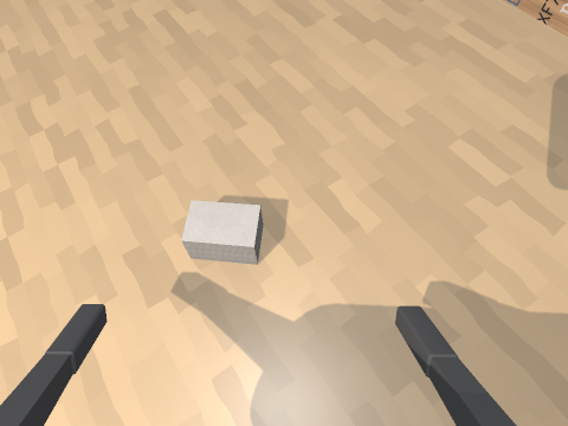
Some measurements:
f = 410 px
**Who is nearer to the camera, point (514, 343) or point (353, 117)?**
point (514, 343)

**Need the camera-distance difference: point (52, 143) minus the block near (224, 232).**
2.1 inches

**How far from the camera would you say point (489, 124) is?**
8.7 inches

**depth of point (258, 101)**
9.3 inches

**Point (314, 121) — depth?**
8.9 inches

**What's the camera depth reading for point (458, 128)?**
8.7 inches

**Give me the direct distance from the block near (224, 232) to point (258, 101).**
3.8 inches

